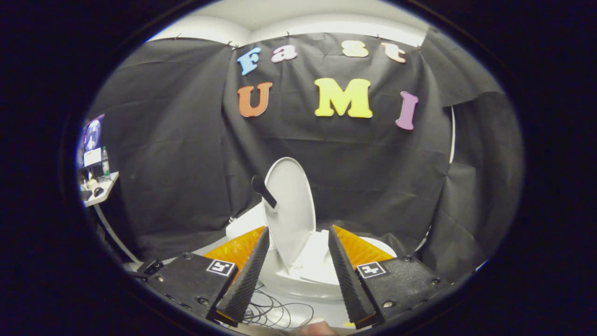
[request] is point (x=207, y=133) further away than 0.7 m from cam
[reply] yep
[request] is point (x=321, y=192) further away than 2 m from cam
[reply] nope
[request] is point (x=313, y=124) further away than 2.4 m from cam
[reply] nope
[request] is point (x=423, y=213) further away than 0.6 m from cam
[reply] yep
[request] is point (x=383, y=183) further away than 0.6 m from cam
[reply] yep
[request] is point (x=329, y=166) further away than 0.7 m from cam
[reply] yep
